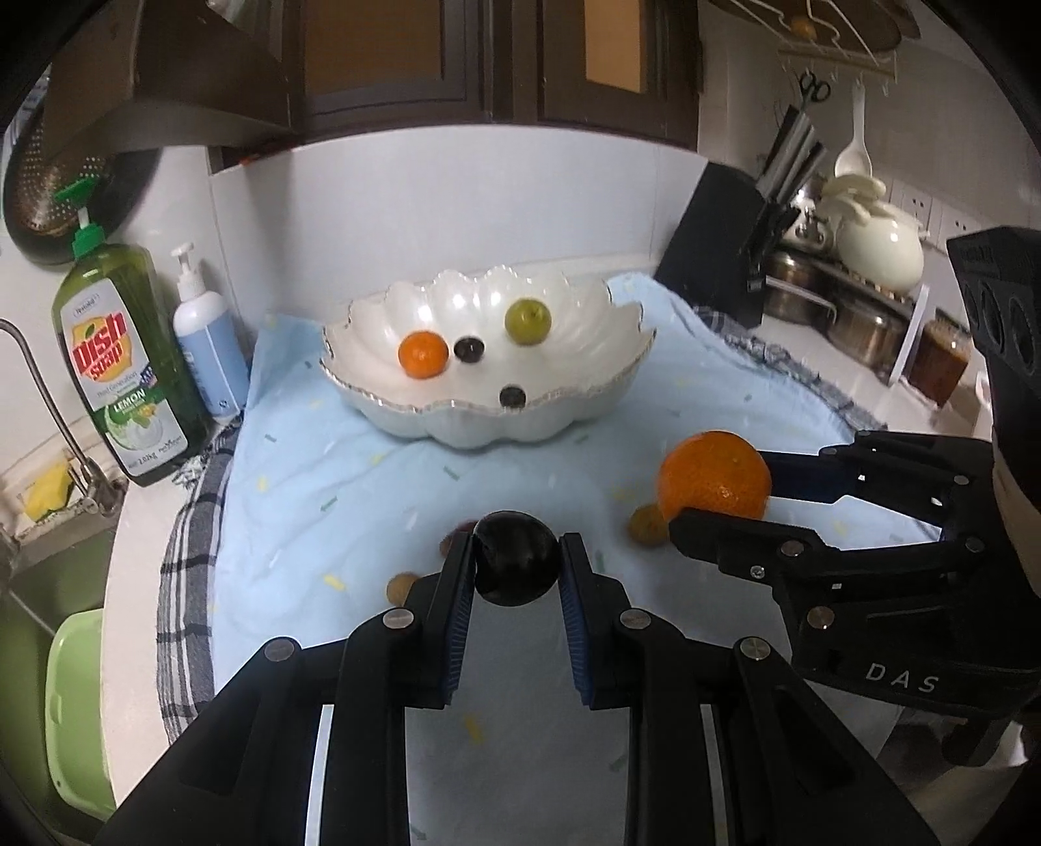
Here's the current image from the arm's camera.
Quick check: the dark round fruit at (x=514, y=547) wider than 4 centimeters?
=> No
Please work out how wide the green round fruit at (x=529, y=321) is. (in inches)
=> 1.9 inches
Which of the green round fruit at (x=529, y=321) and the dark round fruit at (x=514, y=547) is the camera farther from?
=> The green round fruit
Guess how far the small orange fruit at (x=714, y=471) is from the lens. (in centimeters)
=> 12.5 centimeters
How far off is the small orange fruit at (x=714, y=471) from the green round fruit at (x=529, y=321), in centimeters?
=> 29.6 centimeters
